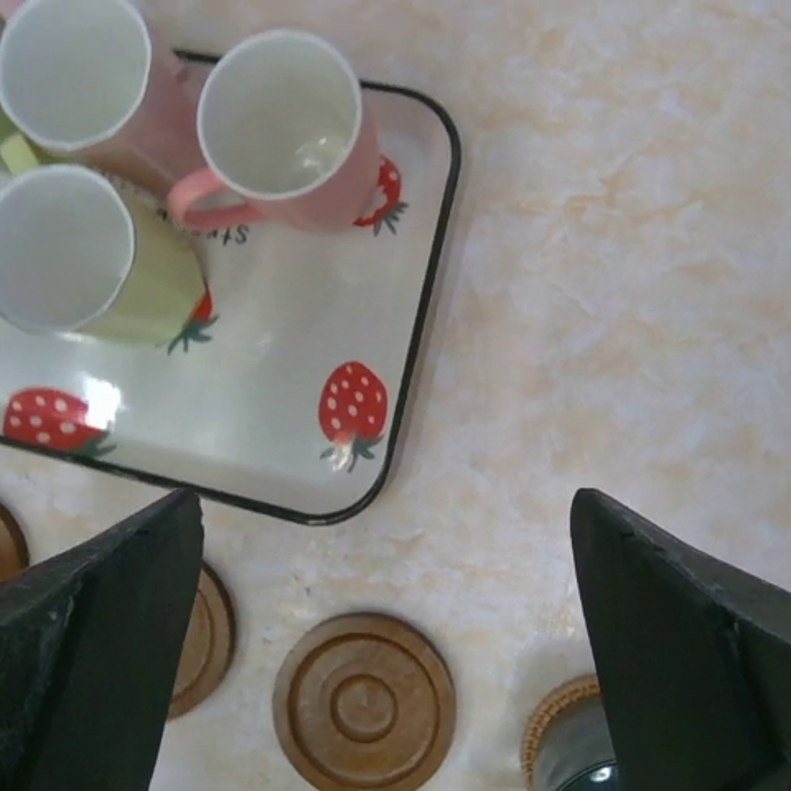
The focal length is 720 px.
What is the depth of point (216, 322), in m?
0.447
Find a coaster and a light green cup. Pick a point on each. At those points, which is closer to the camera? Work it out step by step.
Coaster: at (363, 684), depth ≈ 42.2 cm
Light green cup: at (88, 267), depth ≈ 34.6 cm
Comparison: 34.6 < 42.2
Closer to the camera: light green cup
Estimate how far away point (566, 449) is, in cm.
42.2
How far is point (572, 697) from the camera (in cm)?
41.0
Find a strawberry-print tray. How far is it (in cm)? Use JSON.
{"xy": [248, 412], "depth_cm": 44.2}
